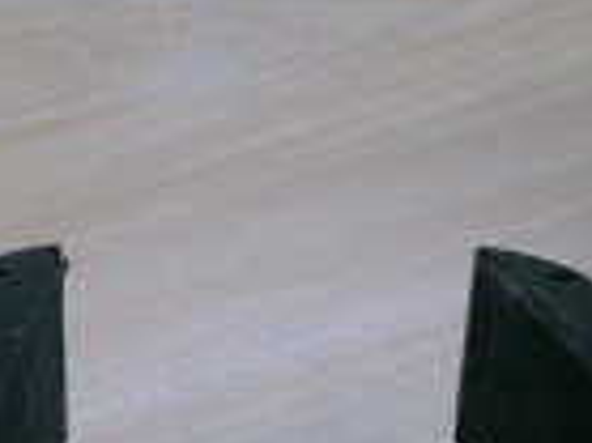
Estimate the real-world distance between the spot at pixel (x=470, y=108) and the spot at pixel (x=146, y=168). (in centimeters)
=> about 9.3 cm
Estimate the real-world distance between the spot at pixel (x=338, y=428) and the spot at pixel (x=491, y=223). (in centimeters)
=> about 7.4 cm
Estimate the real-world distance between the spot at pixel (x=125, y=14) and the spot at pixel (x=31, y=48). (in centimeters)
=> about 3.0 cm
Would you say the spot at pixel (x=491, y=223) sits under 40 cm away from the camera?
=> yes
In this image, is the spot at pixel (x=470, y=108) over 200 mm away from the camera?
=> yes
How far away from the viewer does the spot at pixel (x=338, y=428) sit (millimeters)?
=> about 193 mm
